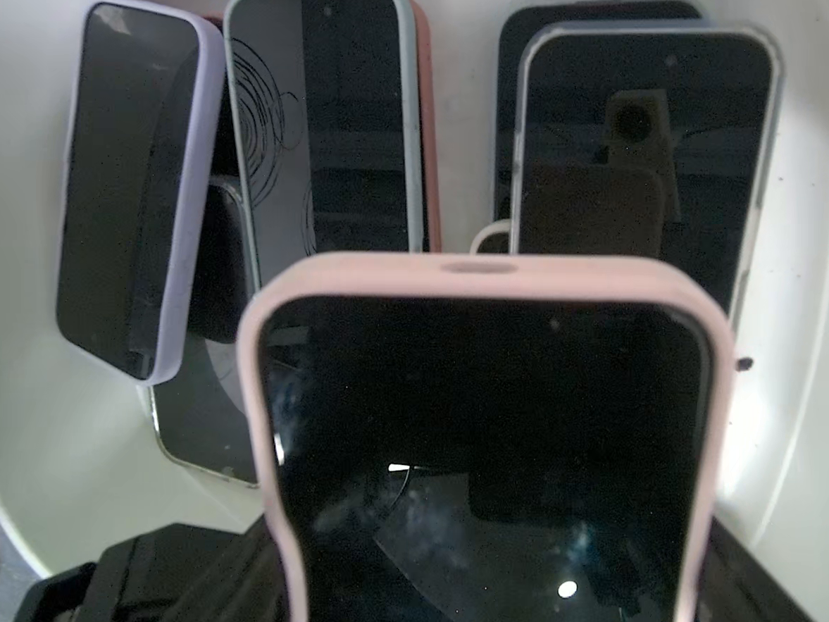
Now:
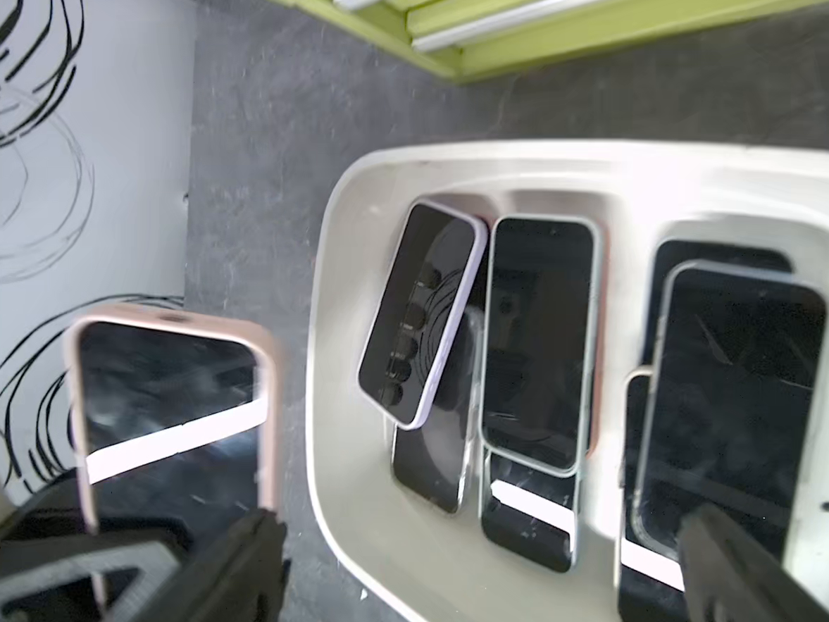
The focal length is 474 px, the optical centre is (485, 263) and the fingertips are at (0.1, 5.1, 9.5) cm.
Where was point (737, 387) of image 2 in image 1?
[637, 230]
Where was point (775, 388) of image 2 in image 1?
[693, 214]
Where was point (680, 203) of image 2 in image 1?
out of view
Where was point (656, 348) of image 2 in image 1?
[513, 186]
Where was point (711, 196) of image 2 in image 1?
out of view
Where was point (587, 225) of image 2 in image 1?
out of view
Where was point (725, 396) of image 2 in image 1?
[622, 246]
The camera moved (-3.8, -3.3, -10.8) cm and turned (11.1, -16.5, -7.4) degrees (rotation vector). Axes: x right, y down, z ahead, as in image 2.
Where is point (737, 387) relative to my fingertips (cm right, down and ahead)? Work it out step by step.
Match in image 1: (637, 230)
Lens distortion: small
Corrected for the turn = (637, 230) rotated by (-11.1, 16.5, 7.4) degrees = (808, 358)
Shift in x = 808 - 737 = 71 px
Pixels from centre = 808 - 485 = 323 px
Depth = (focal length · move right - pixels from centre · move ahead) / shift = (474 · (-3.8) - 323 · (-10.8)) / 71 = (-1801.2 - (-3488.4)) / 71 = 1687.2 / 71 = 23.8 cm
Right of the camera ≈ 12.7 cm
Down from the camera ≈ 5.8 cm
From the fingertips = (right, down, depth) - fingertips = (12.7, 5.8, 23.8) - (0.1, 5.1, 9.5) = (12.6, 0.7, 14.3) cm
Between the fingers? no
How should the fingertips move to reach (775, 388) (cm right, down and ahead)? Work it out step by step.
Match in image 1: (693, 214)
Lens distortion: small
Corrected for the turn = (693, 214) rotated by (-11.1, 16.5, 7.4) degrees = (886, 349)
Shift in x = 886 - 775 = 111 px
Pixels from centre = 886 - 485 = 401 px
Depth = (focal length · move right - pixels from centre · move ahead) / shift = (474 · (-3.8) - 401 · (-10.8)) / 111 = (-1801.2 - (-4330.8)) / 111 = 2529.6 / 111 = 22.8 cm
Right of the camera ≈ 14.0 cm
Down from the camera ≈ 5.6 cm
From the fingertips = (right, down, depth) - fingertips = (14.0, 5.6, 22.8) - (0.1, 5.1, 9.5) = (13.9, 0.5, 13.3) cm
Between the fingers? no
